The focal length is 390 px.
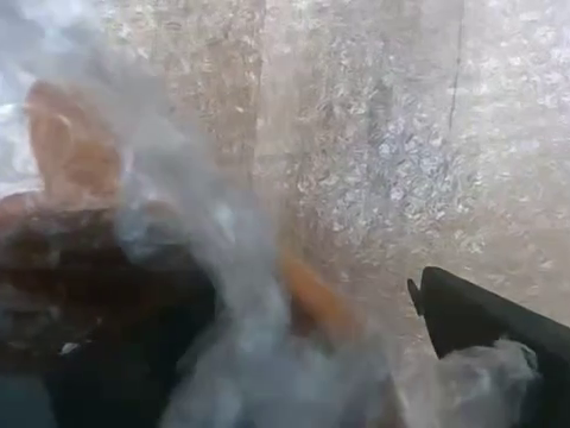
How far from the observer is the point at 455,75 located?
0.147m

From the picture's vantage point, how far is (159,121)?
13.2 cm

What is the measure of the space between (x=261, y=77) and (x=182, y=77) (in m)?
0.029

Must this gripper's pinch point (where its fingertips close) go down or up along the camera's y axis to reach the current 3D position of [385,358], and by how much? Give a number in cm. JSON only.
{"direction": "down", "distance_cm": 3.2}

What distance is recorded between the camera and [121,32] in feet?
0.439

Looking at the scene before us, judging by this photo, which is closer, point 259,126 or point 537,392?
point 537,392

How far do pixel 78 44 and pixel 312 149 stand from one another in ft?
0.286

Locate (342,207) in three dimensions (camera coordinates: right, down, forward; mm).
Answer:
(22, -2, 144)

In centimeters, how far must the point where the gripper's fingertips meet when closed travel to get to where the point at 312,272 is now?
3.2

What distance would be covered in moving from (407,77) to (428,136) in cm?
2.4

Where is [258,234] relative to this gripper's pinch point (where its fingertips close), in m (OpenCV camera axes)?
(-0.022, -0.012, 0.028)

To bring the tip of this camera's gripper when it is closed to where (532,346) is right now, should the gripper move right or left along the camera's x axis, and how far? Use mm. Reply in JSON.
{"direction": "right", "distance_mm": 29}

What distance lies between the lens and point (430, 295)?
0.097 meters

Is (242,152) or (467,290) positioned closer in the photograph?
(467,290)

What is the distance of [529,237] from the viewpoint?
0.477 feet

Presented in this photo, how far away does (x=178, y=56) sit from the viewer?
138mm

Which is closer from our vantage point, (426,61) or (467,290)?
(467,290)

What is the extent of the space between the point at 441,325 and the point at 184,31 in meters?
0.128

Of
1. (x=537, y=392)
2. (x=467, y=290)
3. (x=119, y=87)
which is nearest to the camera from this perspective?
(x=537, y=392)

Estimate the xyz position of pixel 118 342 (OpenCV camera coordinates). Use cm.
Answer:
(-2.7, 2.1, 6.3)

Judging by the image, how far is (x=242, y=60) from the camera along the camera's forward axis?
0.469 feet

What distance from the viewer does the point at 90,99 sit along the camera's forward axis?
0.129 meters

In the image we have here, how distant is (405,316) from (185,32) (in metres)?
0.132

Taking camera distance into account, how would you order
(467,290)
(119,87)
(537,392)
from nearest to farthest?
(537,392)
(467,290)
(119,87)

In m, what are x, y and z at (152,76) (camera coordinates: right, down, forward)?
(-0.046, -0.047, 0.134)

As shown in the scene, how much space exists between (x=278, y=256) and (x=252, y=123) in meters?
0.050

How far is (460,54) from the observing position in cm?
14.7
